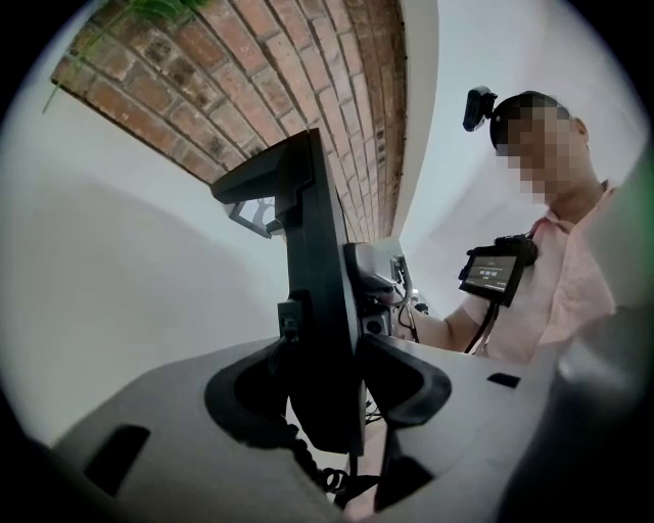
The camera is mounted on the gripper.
Compute the depth of pixel (356, 260) in camera coordinates. (in meters) Leave out the unit. 0.093
Compute the depth of pixel (375, 119) in camera coordinates. (in meters) Leave out the unit. 0.413
Compute the depth of pixel (453, 215) in camera coordinates. (in meters) Leave out the unit. 2.390
Compute the depth of pixel (383, 173) in camera coordinates. (in meters) Leave out the unit. 0.696
Compute the depth of pixel (346, 121) in camera coordinates. (in meters) Leave out the unit. 0.379
Compute the depth of pixel (451, 236) in camera coordinates. (in meters) Leave out the unit. 2.728
Guess how far pixel (197, 157) is from the lens. (in meters) Leave out the unit. 0.247
